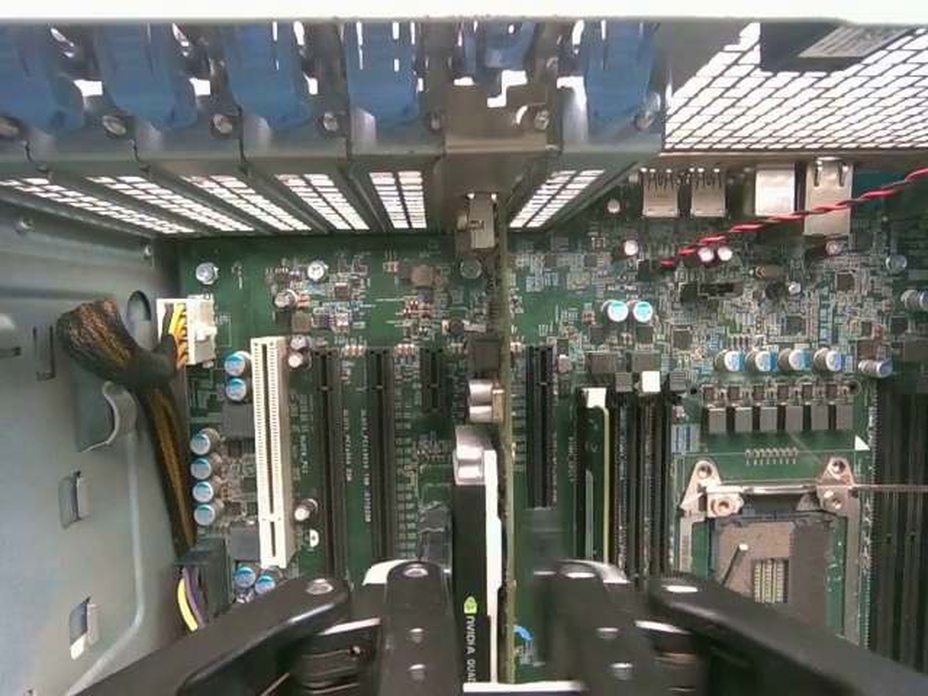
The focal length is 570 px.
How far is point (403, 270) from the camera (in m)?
0.219
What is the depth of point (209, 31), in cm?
9.9
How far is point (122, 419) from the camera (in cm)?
17.5
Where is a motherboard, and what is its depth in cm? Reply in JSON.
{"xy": [408, 392], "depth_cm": 22.2}
